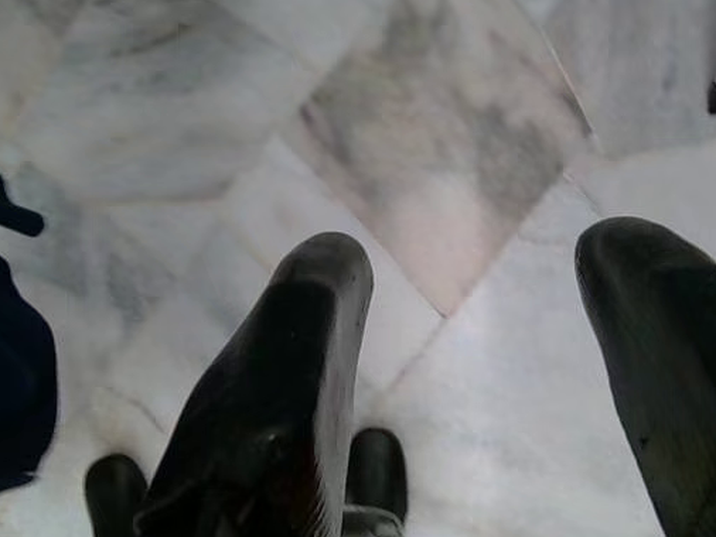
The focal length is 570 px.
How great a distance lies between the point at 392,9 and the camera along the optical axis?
66.5cm

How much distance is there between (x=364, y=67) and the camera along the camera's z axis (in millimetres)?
659

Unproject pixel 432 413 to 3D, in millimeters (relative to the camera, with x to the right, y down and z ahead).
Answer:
(80, 155, 606)

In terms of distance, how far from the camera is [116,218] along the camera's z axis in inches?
25.99

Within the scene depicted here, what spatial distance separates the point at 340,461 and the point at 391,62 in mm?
645

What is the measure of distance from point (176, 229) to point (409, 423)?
0.339m

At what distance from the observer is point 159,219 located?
656 millimetres

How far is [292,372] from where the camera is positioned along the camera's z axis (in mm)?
62

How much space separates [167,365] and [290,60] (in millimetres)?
378

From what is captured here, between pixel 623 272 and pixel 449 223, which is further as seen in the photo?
pixel 449 223

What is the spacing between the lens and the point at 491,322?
61.2 cm

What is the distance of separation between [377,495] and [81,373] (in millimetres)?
354

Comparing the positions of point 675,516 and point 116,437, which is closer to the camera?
point 675,516

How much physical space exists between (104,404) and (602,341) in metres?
0.648

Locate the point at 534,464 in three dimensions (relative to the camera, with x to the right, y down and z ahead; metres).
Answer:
(0.187, 0.207, 0.591)

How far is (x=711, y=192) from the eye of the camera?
60.8 centimetres

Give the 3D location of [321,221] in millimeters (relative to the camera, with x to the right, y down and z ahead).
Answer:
(-40, -54, 640)

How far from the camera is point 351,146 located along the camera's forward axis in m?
0.648

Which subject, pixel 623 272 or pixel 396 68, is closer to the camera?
pixel 623 272

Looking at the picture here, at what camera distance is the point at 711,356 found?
6.0cm

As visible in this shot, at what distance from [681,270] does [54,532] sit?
2.380 feet
